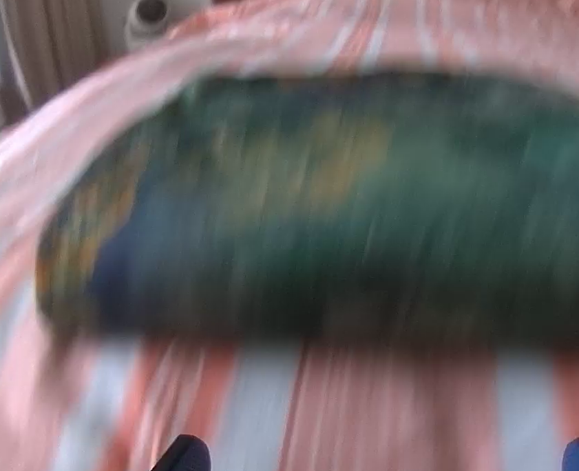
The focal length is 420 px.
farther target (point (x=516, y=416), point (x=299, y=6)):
Point (x=299, y=6).
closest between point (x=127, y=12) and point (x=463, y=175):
Point (x=463, y=175).
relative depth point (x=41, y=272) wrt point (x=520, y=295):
2 inches.
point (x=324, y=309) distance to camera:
7 inches.
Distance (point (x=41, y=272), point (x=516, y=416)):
10 inches.
